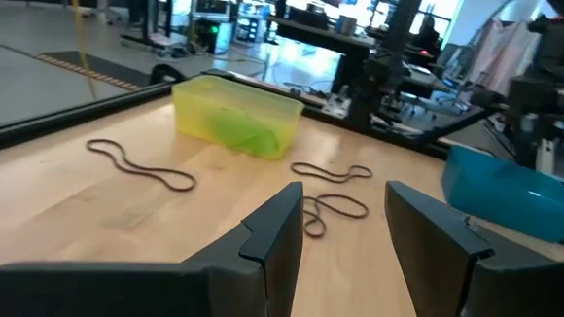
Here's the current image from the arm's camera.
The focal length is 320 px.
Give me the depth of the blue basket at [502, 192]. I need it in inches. Roughly 17.7 in.
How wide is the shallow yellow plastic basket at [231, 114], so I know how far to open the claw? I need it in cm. Around 18.6 cm across.
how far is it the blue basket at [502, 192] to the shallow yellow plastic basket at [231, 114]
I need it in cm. Close to 40.5 cm.
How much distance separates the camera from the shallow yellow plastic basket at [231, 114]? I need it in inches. About 17.9 in from the camera.
